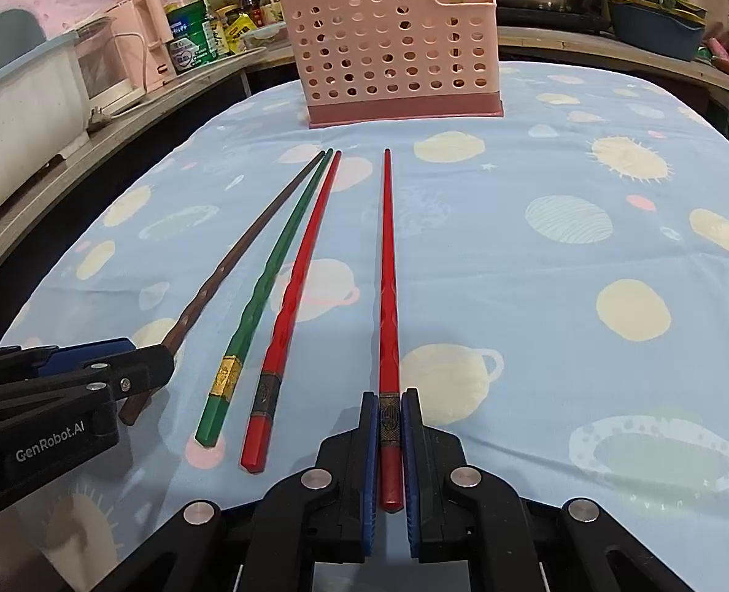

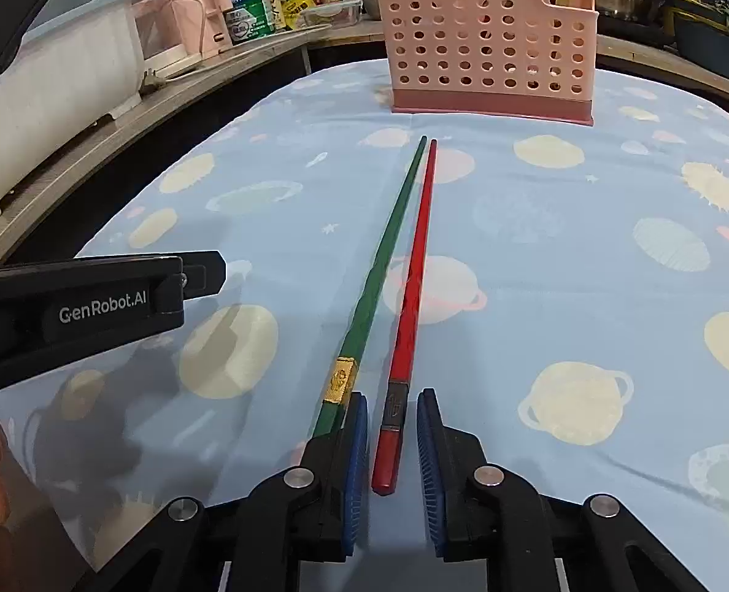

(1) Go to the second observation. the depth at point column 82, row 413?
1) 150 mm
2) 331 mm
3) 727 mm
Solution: 1) 150 mm
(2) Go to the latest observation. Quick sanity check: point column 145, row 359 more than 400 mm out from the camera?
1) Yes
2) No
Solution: 2) No
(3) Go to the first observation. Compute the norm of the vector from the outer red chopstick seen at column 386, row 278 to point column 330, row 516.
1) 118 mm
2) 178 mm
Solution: 1) 118 mm
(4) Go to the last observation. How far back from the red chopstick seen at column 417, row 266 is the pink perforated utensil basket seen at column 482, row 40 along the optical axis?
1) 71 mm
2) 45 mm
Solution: 1) 71 mm
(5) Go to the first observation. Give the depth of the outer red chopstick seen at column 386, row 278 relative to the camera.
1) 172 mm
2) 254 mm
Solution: 1) 172 mm
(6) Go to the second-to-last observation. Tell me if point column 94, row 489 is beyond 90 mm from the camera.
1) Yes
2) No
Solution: 1) Yes
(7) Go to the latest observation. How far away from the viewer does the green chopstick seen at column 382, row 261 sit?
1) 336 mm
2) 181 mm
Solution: 2) 181 mm
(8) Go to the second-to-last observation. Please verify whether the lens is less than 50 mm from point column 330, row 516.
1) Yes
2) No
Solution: 2) No
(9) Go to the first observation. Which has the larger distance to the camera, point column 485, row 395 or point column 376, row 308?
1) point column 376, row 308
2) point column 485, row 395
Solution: 1) point column 376, row 308
